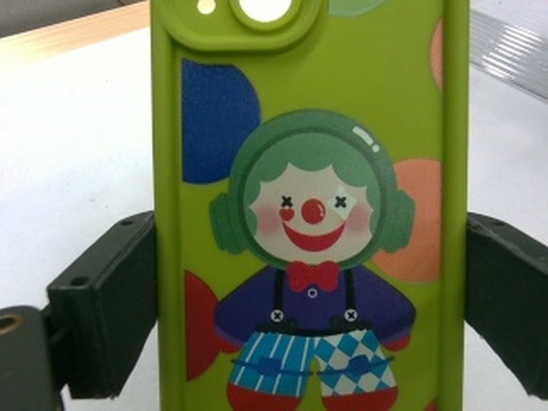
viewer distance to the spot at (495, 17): 37 centimeters
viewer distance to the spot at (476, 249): 8 centimeters
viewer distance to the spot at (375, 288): 9 centimeters
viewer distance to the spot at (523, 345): 7 centimeters
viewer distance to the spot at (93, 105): 26 centimeters
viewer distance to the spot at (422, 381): 9 centimeters
